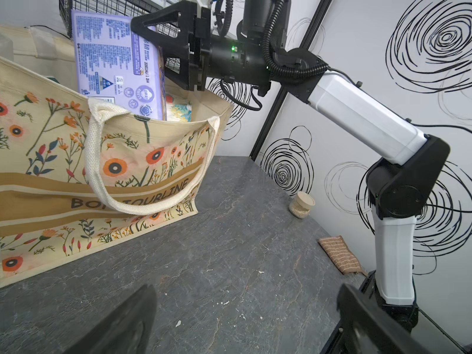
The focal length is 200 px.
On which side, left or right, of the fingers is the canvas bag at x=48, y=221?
Left.
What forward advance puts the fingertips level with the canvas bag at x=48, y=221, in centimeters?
17.7 centimeters or so.
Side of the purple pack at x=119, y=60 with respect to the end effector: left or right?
From what I can see, left.
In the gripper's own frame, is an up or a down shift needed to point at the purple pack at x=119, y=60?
Shift up.
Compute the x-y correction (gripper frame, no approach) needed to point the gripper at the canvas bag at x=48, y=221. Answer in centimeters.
You'd move 30.0 centimeters to the left and 10.0 centimeters down.
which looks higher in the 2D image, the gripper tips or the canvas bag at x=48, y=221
In the 2D image, the canvas bag at x=48, y=221 appears higher than the gripper tips.
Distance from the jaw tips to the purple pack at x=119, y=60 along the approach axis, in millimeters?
It's 240 millimeters.
